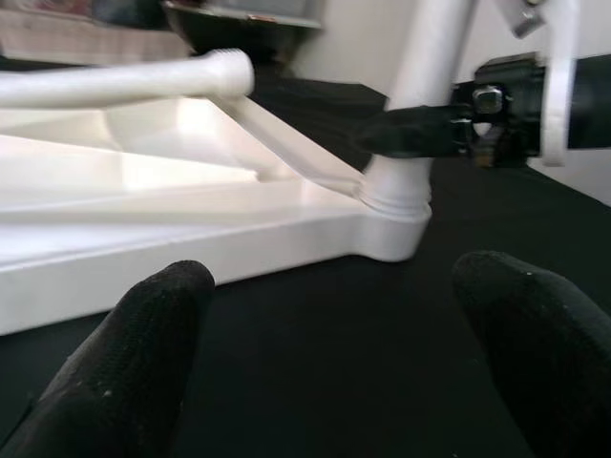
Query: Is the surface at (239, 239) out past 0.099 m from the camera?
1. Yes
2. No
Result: 1
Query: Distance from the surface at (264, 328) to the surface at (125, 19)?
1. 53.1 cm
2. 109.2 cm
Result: 2
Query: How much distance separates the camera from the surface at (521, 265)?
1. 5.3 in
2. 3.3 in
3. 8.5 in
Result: 2
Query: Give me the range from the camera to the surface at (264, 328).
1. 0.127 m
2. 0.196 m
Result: 2
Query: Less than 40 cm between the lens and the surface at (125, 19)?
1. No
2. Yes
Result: 1
